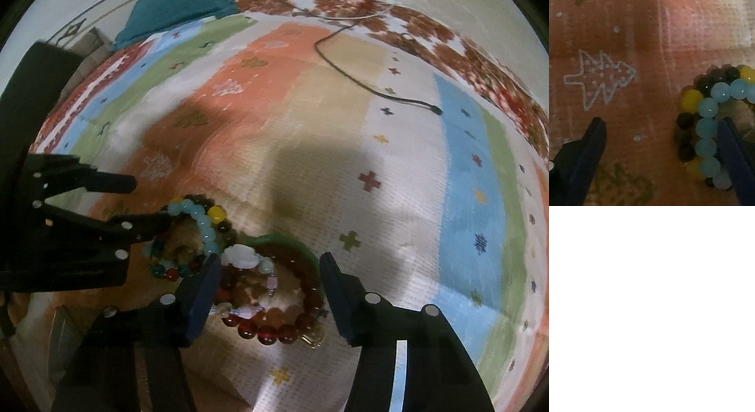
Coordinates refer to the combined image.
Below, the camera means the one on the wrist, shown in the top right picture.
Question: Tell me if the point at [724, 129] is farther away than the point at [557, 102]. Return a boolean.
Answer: false

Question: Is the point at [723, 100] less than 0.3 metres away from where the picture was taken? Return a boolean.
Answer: true

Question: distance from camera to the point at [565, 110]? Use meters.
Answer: Its depth is about 0.13 metres.

